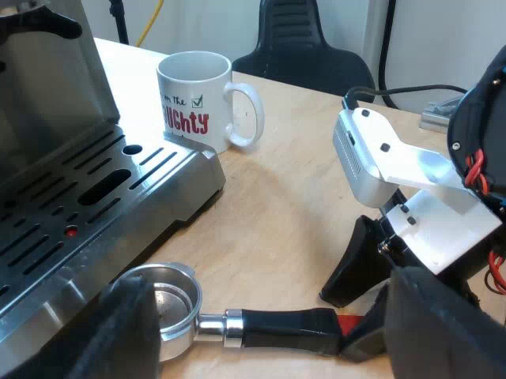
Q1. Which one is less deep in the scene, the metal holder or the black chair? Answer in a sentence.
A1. Looking at the metal holder and the black chair, the camera sits closer to the metal holder.

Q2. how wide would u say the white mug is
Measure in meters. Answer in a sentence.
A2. The real width of the white mug is roughly 0.105 m.

